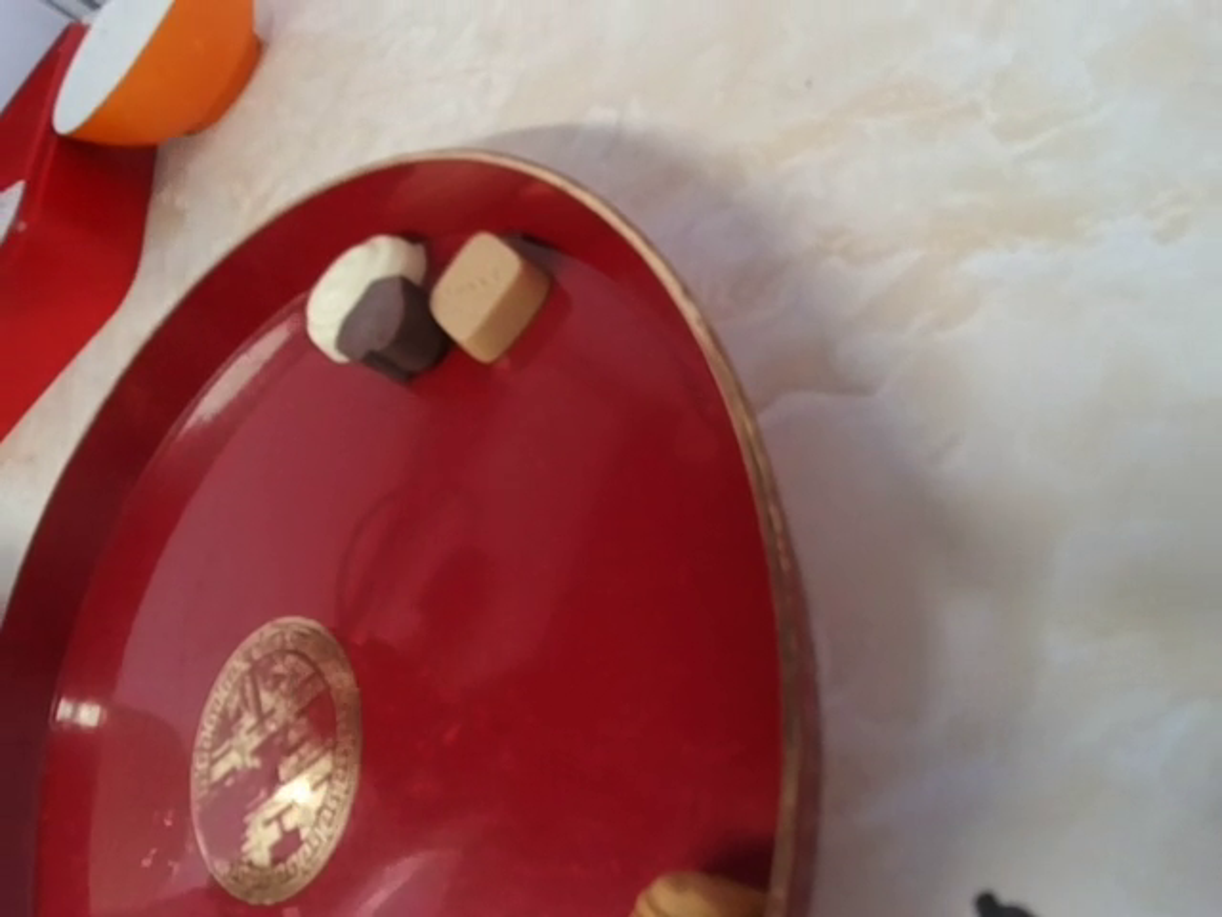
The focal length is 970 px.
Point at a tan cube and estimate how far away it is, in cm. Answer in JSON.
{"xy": [489, 291], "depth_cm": 21.7}
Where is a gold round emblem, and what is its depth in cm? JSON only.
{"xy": [277, 740], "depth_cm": 22.5}
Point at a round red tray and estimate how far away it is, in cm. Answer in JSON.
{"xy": [363, 644], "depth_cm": 21.8}
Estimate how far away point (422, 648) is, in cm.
20.5
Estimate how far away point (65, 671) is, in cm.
30.9
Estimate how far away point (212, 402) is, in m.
0.307
